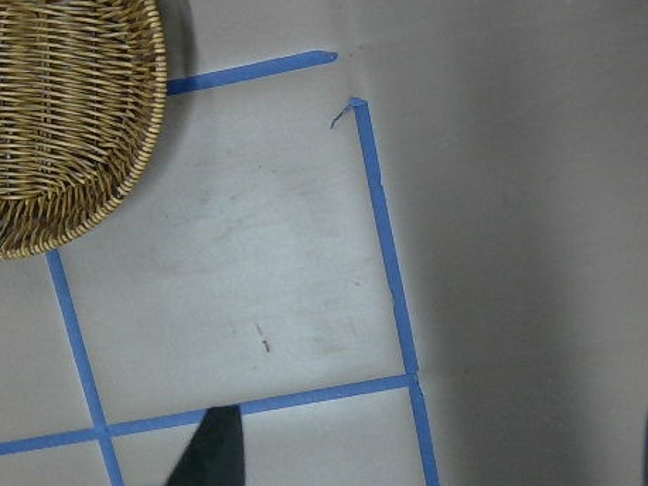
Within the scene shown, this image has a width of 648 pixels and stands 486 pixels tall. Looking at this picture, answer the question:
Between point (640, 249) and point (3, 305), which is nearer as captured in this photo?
point (640, 249)

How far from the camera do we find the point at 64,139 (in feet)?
1.542

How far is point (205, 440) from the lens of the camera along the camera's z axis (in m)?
0.125

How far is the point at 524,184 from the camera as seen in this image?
1.458ft

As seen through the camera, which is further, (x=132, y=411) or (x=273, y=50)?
(x=132, y=411)

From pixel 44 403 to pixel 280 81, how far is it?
30.6 centimetres

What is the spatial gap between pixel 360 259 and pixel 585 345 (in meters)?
0.175

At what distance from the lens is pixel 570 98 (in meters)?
0.426

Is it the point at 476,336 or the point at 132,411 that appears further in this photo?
the point at 132,411

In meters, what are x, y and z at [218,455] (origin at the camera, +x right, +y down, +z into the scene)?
(-0.018, 0.037, 0.121)

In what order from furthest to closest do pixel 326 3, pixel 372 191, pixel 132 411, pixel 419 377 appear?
pixel 132 411 > pixel 419 377 > pixel 372 191 > pixel 326 3

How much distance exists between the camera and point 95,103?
0.461 m

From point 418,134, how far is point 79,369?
0.307 m

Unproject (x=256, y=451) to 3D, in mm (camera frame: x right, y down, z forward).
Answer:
(-50, 159, 520)

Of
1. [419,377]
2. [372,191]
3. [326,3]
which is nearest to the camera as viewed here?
[326,3]

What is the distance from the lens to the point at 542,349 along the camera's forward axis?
0.473m

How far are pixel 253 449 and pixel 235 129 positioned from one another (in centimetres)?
24.4

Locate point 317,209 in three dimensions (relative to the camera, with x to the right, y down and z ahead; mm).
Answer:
(-4, -23, 466)

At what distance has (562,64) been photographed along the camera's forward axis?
421 millimetres

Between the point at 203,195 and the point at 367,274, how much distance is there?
129mm

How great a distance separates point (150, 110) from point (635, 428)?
41.1 cm

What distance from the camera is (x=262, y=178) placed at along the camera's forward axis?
1.526 feet

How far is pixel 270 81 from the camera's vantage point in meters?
0.447
